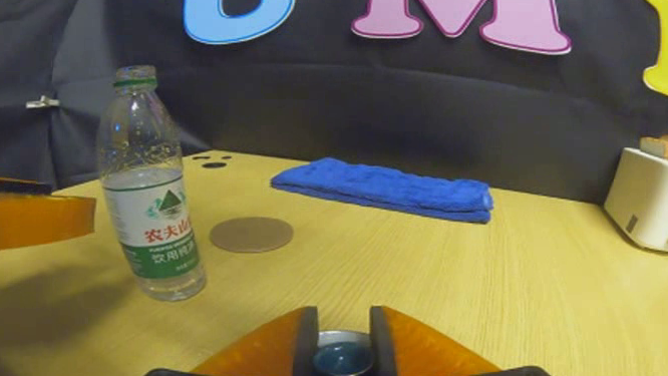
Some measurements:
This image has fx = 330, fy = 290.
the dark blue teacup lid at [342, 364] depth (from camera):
4 inches
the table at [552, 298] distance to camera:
10 inches
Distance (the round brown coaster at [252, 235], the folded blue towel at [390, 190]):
9 inches
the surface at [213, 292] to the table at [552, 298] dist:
13 inches
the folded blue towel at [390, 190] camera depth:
19 inches
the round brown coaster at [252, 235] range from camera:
15 inches
